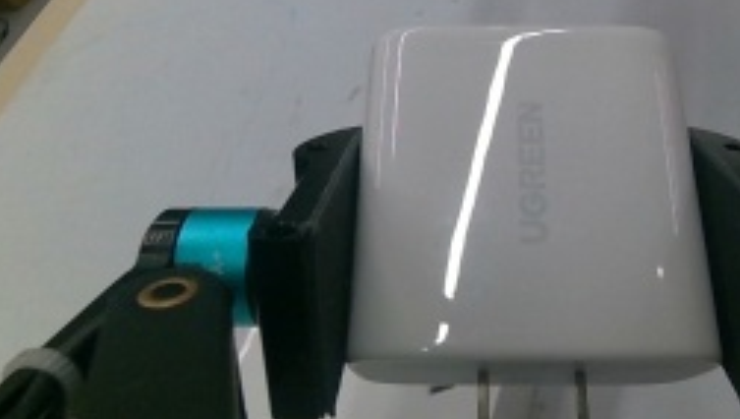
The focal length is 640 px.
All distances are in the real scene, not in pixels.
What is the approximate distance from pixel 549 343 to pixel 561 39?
0.154ft

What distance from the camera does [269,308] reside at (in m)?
0.079

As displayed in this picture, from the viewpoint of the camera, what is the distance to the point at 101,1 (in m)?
0.471

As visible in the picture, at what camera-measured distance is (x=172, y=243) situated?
0.087m

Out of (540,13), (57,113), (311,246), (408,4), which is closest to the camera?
(311,246)

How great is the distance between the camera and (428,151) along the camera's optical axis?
3.74 inches

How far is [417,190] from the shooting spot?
0.094 meters

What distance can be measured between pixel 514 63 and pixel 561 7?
0.206 meters

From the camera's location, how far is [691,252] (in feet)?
0.276

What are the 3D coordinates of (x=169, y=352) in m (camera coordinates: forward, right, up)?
(0.065, -0.019, -0.013)

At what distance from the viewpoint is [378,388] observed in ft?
0.601

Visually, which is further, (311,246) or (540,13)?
(540,13)

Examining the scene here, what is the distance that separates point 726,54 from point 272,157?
0.199m

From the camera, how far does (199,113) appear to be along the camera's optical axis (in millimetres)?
345

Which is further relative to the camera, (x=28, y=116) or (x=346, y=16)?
(x=28, y=116)

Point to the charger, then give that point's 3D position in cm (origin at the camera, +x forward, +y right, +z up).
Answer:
(526, 205), at (9.0, 2.2, 0.1)

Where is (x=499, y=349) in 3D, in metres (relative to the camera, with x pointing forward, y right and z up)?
(0.084, 0.017, -0.019)

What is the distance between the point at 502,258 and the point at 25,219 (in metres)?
0.328
